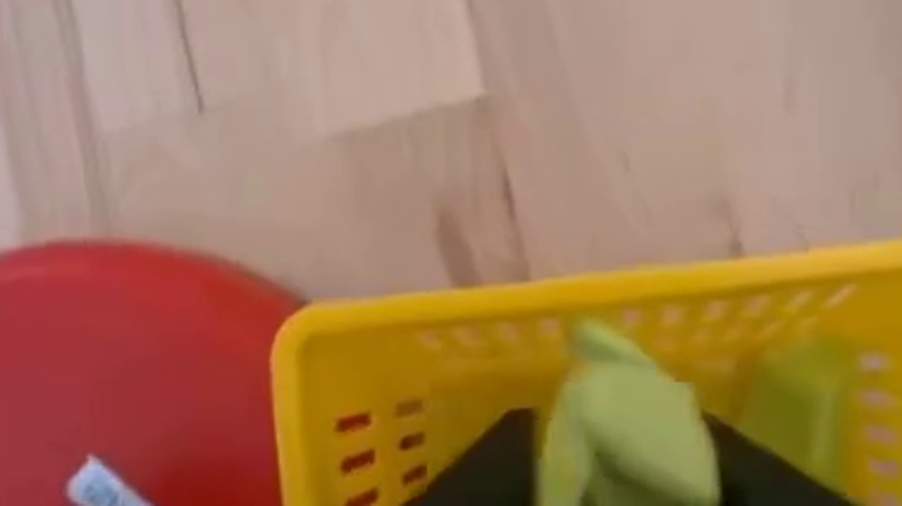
Query: The basket at pixel [323, 399], left of the hand or right of it? Answer in a sentence.
Result: Compared with the jaws, the basket at pixel [323, 399] is off to the left.
Query: How far in the gripper's pointing direction does the basket at pixel [323, 399] lie beyond the fingertips? Answer in a sentence.
Result: The approach depth from the fingertips to the basket at pixel [323, 399] is about 7 millimetres.
